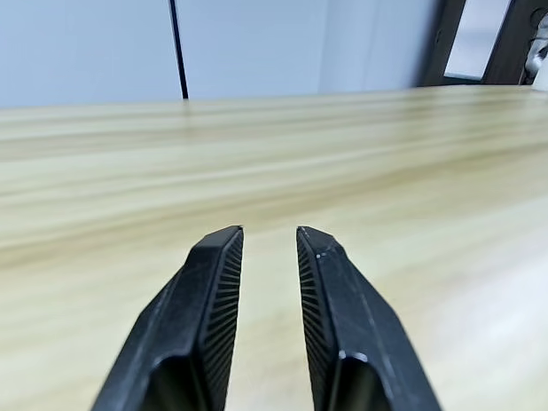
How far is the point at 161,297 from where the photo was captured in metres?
0.061

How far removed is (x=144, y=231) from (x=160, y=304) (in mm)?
202

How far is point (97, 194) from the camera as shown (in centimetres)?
29.5

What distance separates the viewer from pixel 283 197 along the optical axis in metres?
0.303

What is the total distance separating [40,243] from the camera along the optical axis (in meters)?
0.224

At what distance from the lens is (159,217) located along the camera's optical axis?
0.859 ft

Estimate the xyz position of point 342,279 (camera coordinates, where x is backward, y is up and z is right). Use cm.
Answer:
(-6.3, -1.8, 1.7)

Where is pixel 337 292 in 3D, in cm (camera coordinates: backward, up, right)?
(-6.0, -2.0, 1.5)

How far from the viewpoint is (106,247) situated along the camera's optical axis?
222 mm

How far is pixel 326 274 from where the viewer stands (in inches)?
2.52

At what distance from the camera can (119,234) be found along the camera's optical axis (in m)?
0.237

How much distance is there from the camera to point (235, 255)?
86 millimetres

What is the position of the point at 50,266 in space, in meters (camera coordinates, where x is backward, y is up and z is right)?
(-0.202, -0.046, -0.168)

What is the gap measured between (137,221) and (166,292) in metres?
0.219
